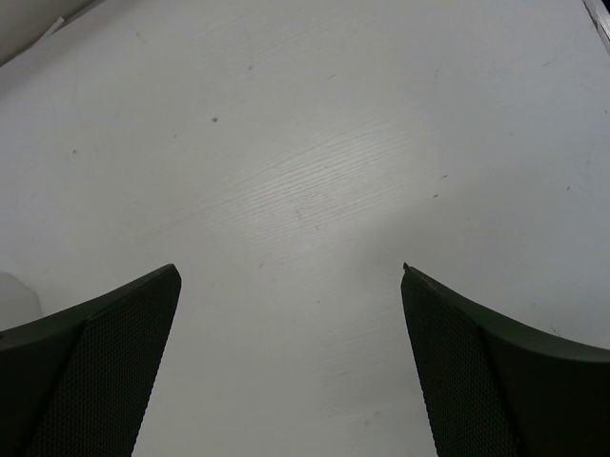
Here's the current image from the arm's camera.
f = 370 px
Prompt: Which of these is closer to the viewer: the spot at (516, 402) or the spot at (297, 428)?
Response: the spot at (516, 402)

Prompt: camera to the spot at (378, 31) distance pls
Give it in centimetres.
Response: 39.9 centimeters

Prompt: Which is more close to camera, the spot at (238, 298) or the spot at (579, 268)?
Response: the spot at (579, 268)

